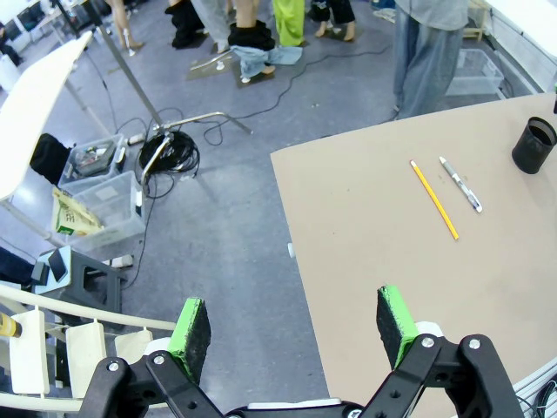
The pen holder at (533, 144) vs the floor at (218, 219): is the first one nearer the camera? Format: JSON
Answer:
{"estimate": true}
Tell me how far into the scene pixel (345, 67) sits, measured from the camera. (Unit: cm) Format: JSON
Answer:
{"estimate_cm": 210.9}
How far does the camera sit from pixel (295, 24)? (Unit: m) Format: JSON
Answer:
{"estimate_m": 2.140}
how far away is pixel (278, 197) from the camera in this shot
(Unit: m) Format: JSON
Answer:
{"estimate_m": 1.686}
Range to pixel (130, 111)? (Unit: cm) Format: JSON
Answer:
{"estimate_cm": 237.8}
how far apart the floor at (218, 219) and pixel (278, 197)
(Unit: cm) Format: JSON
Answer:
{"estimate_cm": 34.5}
